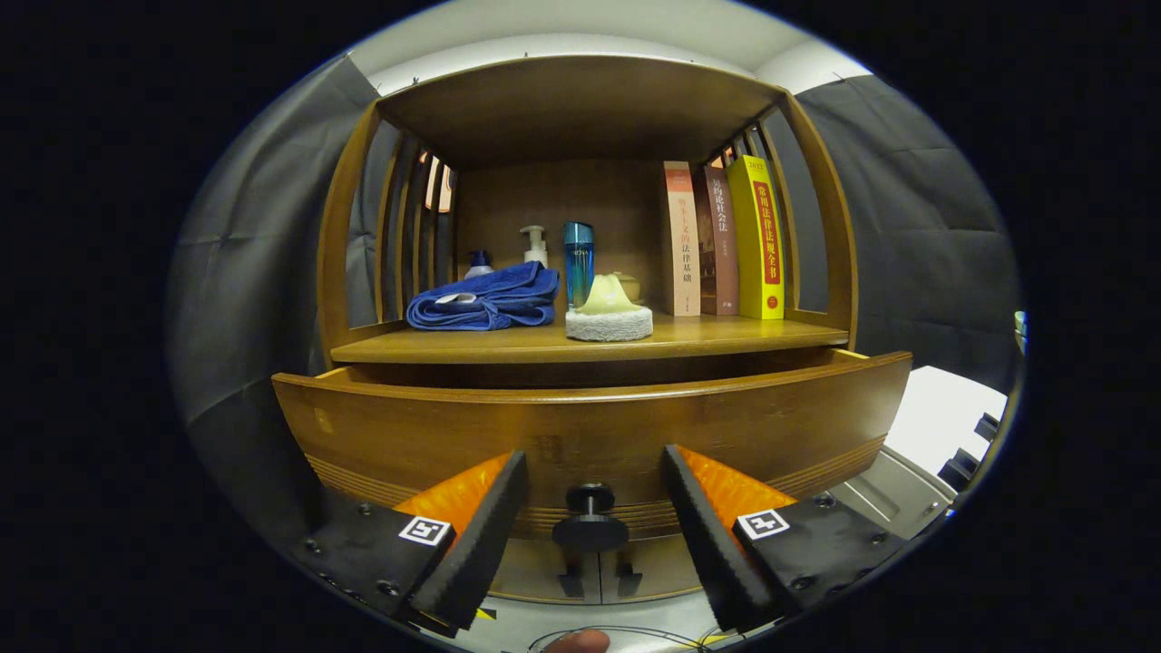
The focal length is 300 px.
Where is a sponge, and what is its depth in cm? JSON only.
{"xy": [609, 322], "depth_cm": 25.6}
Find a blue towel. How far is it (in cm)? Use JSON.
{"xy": [485, 298], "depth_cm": 34.2}
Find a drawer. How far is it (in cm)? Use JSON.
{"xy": [590, 435], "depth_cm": 14.9}
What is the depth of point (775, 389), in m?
0.147
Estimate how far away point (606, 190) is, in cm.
59.1
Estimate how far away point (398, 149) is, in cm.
31.8
